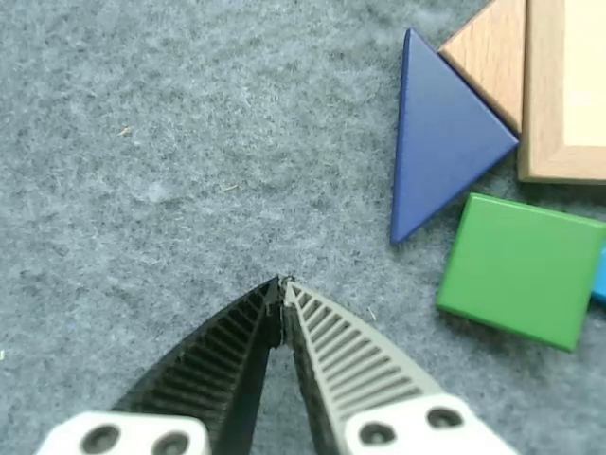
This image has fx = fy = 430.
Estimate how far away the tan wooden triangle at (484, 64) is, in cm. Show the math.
Real span ≈ 2.0 cm
Edges: (450, 64), (523, 66)
Apparent span = sqrt((523 - 450)^2 + (66 - 64)^2) = 73 px
Distance from the camera = focal length * real span / apparent span = 430 * 2.0 / 73 = 11.8 cm
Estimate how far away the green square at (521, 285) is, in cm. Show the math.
Real span ≈ 3.4 cm
Edges: (508, 330), (545, 209)
Apparent span = sqrt((545 - 508)^2 + (330 - 209)^2) = 127 px
Distance from the camera = focal length * real span / apparent span = 430 * 3.4 / 127 = 11.5 cm
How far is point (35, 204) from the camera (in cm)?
14.4
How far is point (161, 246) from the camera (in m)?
0.138
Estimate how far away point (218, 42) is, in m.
0.141
